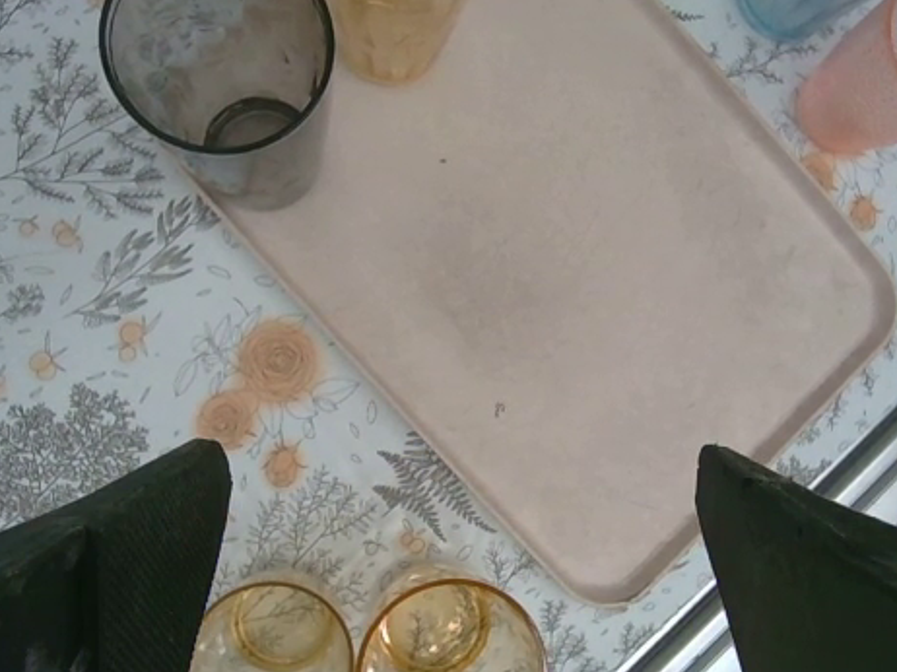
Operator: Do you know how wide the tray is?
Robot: 293mm
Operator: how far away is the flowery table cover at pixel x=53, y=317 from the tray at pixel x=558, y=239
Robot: 275mm
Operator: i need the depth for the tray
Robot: 431mm
